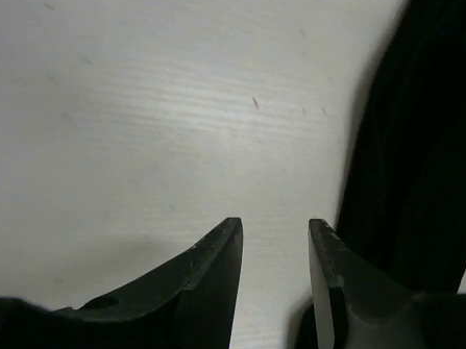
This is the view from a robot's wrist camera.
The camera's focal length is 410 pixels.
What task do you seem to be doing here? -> It isn't clear, as my gripper is open over a pale surface and isn't holding anything.
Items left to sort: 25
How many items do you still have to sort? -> 25 items
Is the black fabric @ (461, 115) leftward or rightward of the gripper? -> Right.
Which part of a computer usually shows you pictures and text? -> The monitor
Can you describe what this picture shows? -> It's a blurry view past two dark gripper fingers onto a pale, faintly marked surface, with a large black shape along the right side.
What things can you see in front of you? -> I can see a pale surface, a large black shape that may be fabric, and my own dark gripper fingers.
